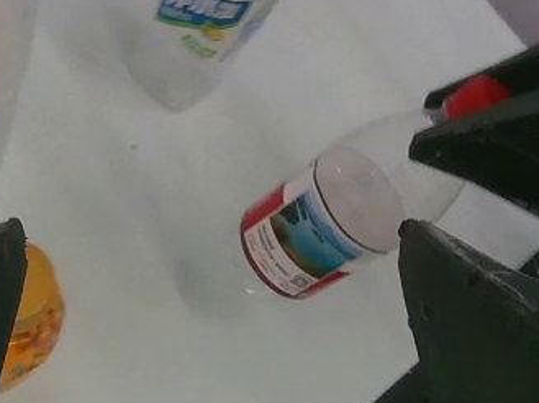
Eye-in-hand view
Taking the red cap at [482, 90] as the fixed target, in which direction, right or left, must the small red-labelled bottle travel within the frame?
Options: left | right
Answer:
right
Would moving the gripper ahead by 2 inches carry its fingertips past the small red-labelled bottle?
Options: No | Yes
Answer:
No
